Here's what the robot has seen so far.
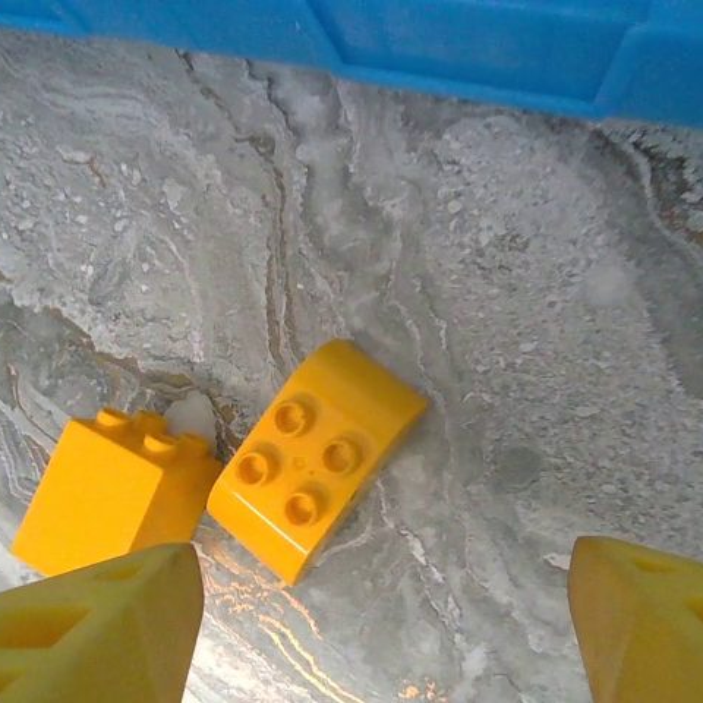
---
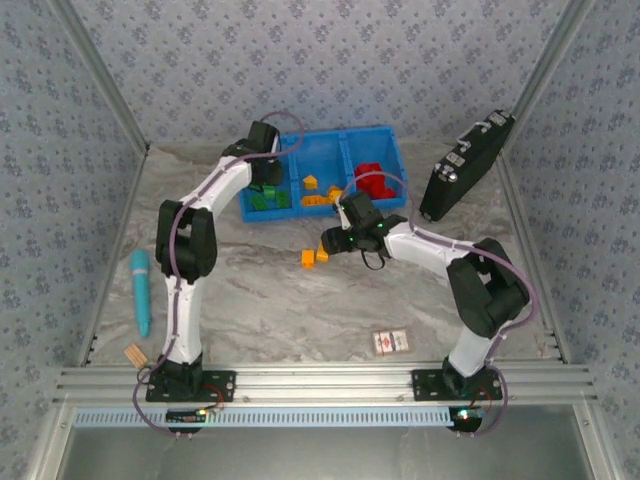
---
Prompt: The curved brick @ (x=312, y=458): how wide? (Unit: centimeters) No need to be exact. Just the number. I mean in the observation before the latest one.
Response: 3

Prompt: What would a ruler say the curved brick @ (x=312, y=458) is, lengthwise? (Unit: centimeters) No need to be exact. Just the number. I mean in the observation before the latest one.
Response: 6

